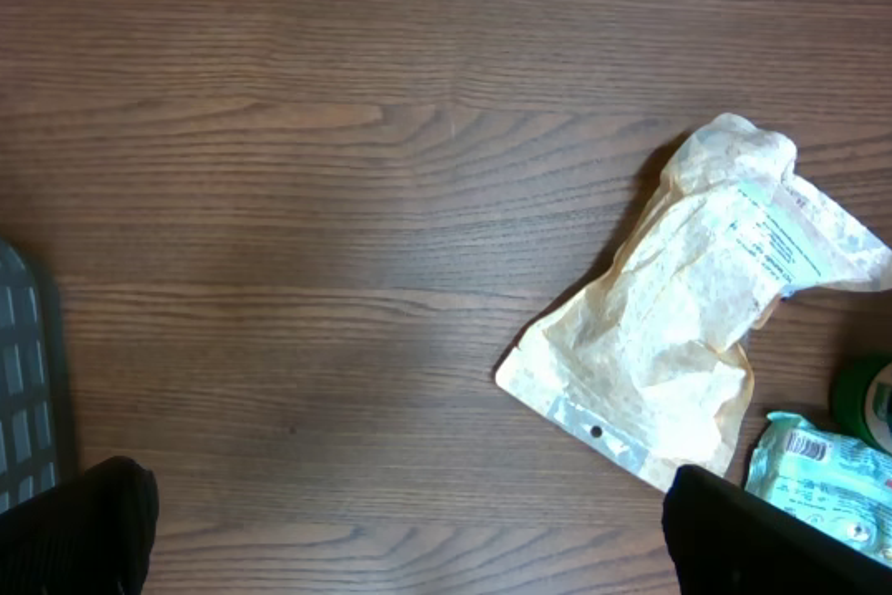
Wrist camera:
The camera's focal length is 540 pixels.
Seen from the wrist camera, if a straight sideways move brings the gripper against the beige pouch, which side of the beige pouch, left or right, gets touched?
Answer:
Left.
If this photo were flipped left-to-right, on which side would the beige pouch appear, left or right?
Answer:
Left.
